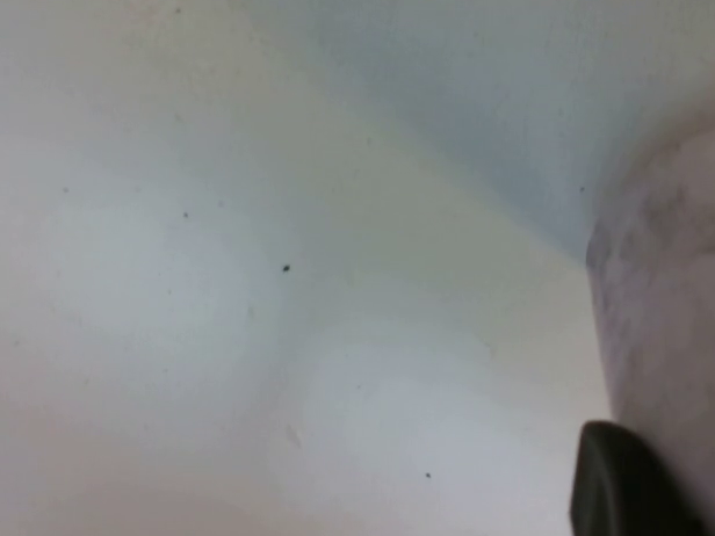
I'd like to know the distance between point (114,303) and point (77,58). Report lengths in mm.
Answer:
about 70 mm
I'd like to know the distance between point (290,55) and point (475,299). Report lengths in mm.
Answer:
about 85 mm
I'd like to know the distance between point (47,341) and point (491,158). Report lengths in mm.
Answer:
about 143 mm
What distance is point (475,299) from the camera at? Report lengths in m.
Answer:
about 0.202 m
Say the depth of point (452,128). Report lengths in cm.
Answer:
about 17.2 cm
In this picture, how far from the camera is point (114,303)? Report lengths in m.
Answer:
about 0.206 m
